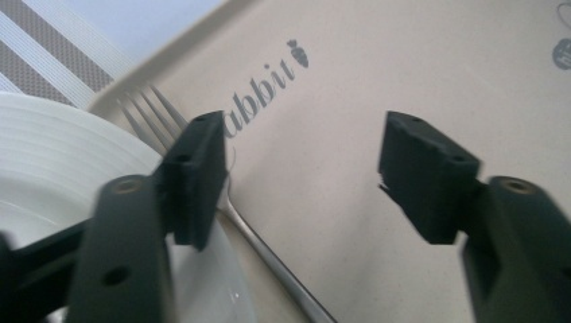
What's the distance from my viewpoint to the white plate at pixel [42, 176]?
About 10.7 cm.
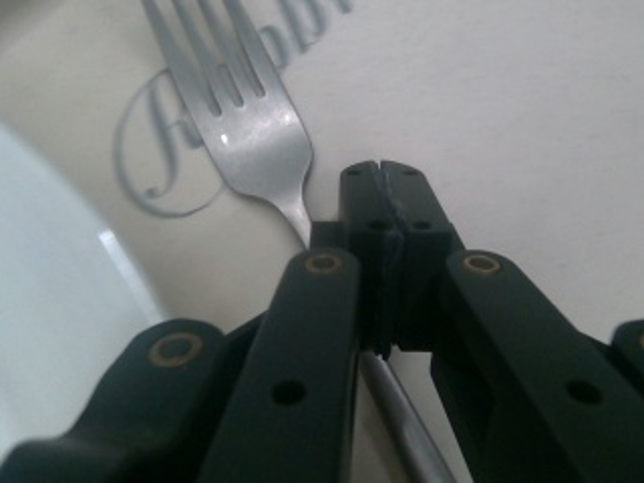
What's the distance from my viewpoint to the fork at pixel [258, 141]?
About 11.1 cm.
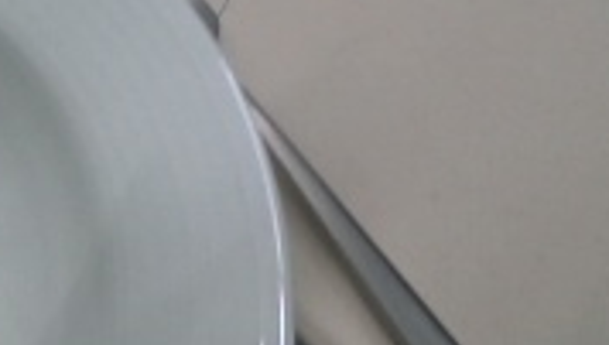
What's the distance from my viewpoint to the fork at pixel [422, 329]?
About 16.3 cm.
